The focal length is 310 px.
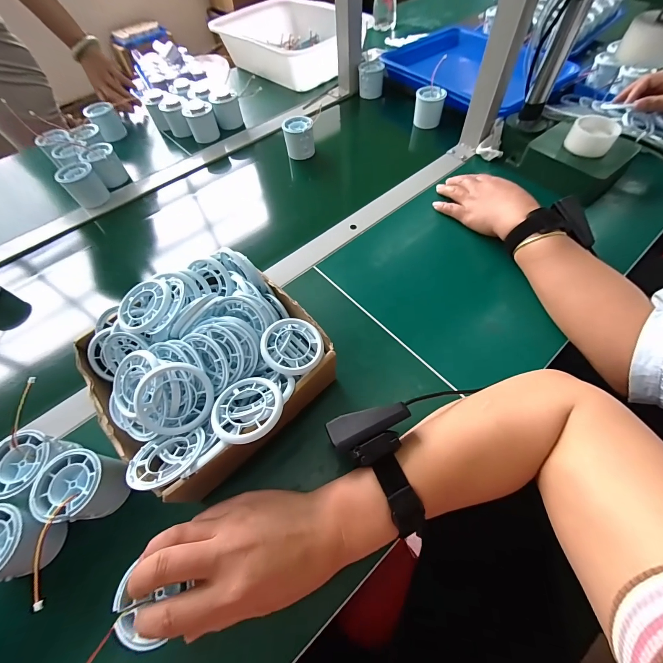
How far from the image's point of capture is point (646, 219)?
1.762ft

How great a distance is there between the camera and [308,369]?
287 millimetres

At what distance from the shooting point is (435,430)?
0.270 metres

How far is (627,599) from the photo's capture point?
0.165 m

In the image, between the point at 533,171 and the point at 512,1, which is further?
the point at 533,171

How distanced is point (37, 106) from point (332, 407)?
1188 millimetres

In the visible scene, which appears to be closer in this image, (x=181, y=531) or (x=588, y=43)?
(x=181, y=531)

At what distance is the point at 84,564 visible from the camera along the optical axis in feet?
1.105

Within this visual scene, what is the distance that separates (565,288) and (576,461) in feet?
0.685

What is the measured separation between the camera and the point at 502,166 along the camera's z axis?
1.726ft

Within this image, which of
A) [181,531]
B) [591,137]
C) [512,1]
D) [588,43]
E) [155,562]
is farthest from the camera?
[588,43]

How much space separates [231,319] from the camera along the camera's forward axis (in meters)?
0.286

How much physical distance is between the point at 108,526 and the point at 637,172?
0.926 m

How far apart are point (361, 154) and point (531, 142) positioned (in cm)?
43.6

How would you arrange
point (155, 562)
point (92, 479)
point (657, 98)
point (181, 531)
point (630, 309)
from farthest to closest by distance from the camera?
point (657, 98), point (630, 309), point (92, 479), point (181, 531), point (155, 562)

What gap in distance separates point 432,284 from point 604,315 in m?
0.196

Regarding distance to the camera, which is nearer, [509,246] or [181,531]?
[181,531]

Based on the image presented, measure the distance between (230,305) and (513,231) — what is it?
358mm

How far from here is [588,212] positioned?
0.597m

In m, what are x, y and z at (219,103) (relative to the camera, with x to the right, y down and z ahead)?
(-0.220, -0.451, 0.610)

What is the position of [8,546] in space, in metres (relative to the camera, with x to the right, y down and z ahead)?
(-0.256, 0.170, 0.253)

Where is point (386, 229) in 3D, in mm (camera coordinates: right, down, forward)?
(86, -159, 478)

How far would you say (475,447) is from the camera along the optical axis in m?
0.255
